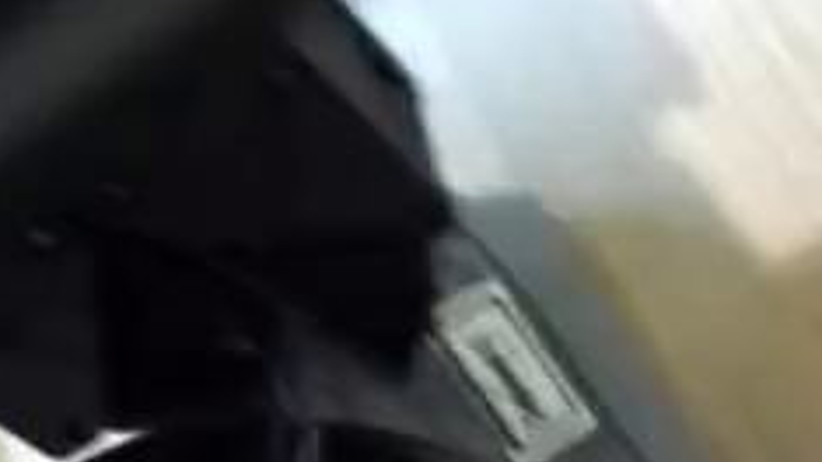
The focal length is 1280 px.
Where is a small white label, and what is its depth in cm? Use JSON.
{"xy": [484, 330], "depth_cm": 25.4}
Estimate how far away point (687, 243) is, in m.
0.28
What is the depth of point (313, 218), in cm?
19.4
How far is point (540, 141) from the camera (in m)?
0.30
